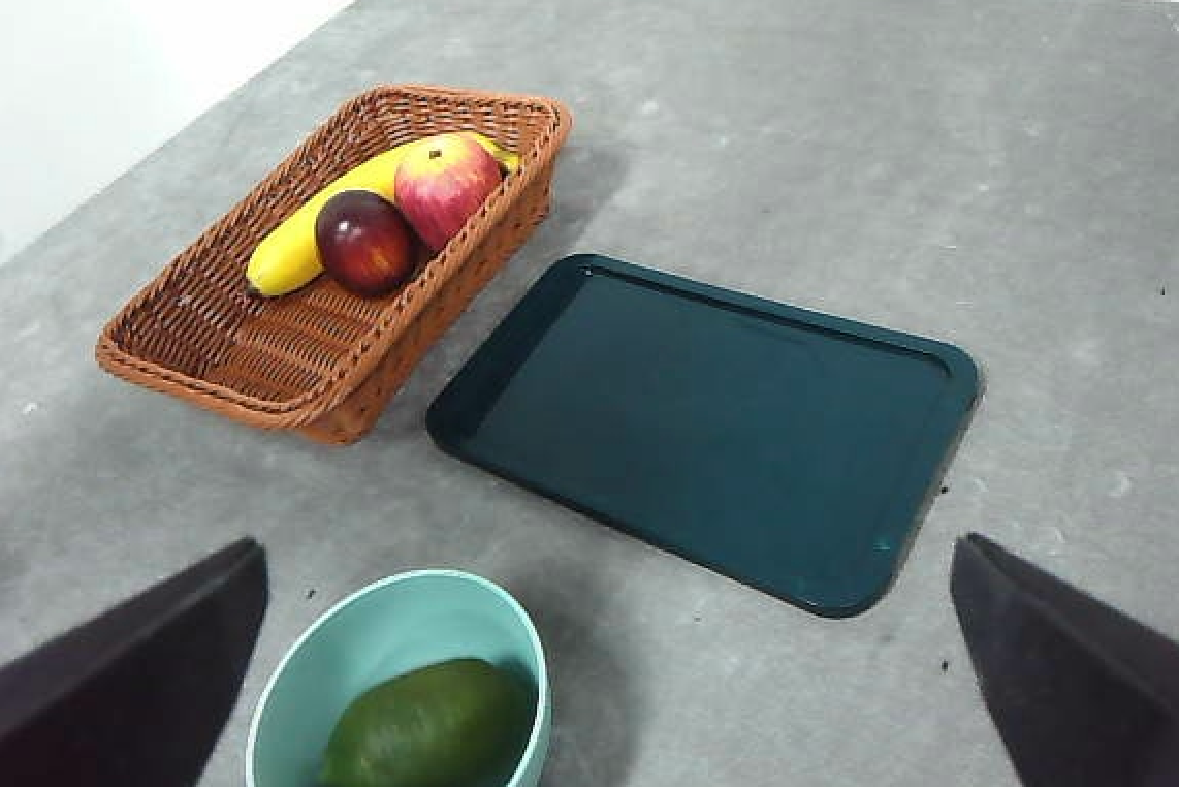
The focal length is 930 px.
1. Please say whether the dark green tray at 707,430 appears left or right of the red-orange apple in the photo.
Right.
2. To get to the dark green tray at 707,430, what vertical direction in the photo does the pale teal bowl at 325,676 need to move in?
Up.
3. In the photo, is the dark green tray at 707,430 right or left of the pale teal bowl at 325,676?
Right.
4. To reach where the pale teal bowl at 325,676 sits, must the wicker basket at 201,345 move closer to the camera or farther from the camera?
Closer.
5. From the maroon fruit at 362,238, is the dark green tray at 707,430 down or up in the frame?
Down.
